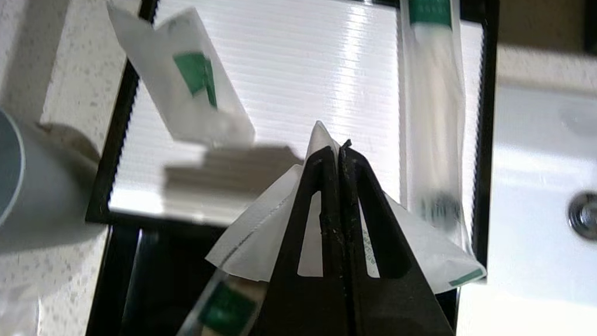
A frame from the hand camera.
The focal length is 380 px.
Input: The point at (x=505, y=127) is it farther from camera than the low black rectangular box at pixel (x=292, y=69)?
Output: yes
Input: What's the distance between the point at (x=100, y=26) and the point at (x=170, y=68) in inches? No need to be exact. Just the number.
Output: 6
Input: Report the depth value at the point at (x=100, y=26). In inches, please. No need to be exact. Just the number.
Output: 12
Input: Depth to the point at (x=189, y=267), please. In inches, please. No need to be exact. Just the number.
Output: 10
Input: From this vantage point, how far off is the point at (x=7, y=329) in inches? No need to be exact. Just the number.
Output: 9
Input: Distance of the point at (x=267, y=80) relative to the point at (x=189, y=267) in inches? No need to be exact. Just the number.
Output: 5
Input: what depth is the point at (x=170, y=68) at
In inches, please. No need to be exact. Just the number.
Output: 7
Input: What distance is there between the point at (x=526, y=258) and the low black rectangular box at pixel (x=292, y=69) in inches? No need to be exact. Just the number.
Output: 14
